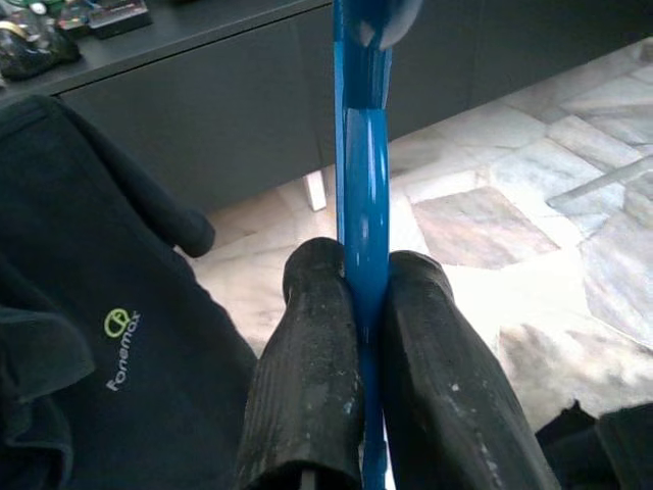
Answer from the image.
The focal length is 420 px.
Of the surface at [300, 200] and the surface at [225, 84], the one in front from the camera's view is the surface at [225, 84].
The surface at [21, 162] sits 227 millimeters from the camera.
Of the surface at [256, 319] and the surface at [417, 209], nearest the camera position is the surface at [256, 319].
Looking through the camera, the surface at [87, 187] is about 262 millimeters away.
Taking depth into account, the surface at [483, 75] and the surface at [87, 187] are 868 millimeters apart.
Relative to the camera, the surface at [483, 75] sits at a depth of 899 millimeters.
